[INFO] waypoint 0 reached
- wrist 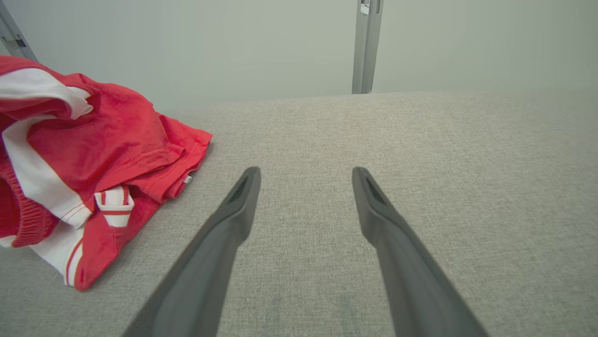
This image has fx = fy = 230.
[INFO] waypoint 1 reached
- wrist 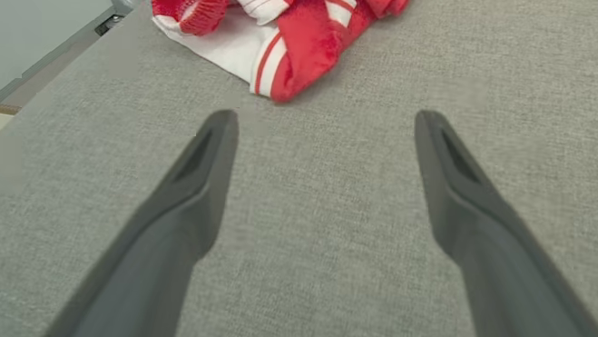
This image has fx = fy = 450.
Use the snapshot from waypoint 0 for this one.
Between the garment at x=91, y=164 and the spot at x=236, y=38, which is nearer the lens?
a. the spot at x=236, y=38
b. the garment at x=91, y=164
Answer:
b. the garment at x=91, y=164
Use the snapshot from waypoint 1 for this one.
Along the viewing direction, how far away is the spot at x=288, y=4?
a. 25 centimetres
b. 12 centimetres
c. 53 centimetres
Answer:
a. 25 centimetres
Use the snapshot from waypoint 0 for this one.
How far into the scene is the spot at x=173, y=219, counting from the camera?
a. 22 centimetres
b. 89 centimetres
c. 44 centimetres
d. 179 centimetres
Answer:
a. 22 centimetres
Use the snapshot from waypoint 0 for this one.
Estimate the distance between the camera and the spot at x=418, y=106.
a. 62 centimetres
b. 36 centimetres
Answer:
b. 36 centimetres
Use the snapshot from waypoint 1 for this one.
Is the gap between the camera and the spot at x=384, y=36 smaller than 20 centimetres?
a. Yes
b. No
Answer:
b. No
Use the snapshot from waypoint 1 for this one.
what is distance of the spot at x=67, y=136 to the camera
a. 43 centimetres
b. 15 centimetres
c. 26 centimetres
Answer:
c. 26 centimetres
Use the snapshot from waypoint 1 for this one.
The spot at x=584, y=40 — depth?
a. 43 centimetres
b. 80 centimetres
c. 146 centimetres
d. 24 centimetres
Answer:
d. 24 centimetres
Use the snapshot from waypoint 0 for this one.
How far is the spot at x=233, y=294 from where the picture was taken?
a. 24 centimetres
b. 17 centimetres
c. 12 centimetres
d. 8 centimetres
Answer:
b. 17 centimetres
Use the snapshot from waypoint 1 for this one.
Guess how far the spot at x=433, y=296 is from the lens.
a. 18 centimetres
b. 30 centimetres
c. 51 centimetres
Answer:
a. 18 centimetres
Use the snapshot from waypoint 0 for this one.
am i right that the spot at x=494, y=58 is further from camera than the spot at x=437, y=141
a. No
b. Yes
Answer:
b. Yes
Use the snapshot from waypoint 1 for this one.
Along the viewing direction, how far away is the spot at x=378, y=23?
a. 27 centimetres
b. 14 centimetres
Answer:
a. 27 centimetres
